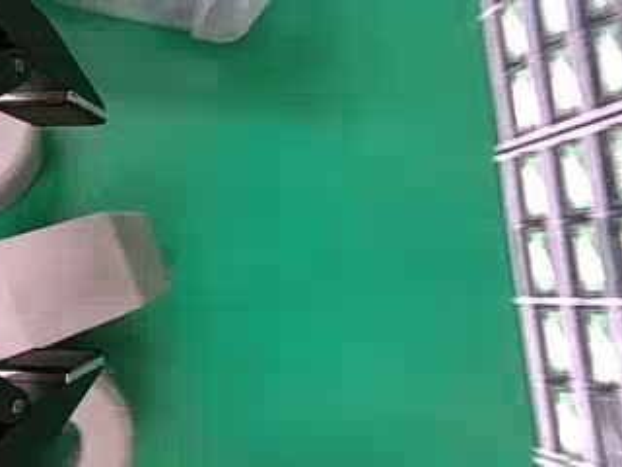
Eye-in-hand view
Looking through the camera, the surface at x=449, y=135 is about 45.5 centimeters away.
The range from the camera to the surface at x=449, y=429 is 40.0 centimeters.
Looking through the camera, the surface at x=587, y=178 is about 40.5 centimeters away.
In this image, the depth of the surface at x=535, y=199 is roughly 44.9 centimeters.
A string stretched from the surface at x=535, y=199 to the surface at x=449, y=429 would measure 24.8 centimeters.
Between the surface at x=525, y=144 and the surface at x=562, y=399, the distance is 26.6 centimeters.
